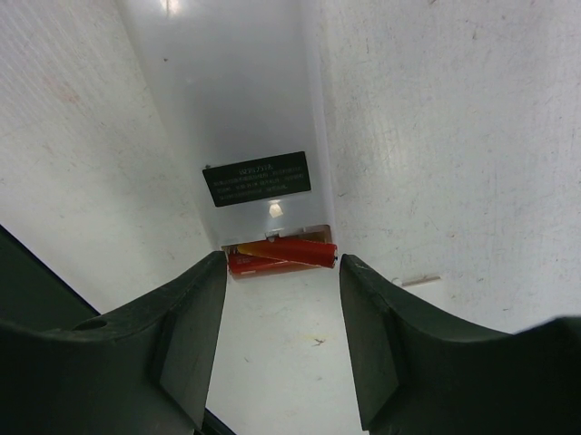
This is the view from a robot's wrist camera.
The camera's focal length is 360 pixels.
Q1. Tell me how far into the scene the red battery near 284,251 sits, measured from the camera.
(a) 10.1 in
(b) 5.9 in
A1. b

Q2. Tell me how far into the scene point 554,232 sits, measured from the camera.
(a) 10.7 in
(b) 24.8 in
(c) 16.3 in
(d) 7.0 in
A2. d

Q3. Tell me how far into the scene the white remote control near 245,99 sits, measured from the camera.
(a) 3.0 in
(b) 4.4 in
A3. b

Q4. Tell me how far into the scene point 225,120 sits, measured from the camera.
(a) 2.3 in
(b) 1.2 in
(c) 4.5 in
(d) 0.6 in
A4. c

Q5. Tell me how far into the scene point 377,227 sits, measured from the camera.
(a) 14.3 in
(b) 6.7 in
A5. b

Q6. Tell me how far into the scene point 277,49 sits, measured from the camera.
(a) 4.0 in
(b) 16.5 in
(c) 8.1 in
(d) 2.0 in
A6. a

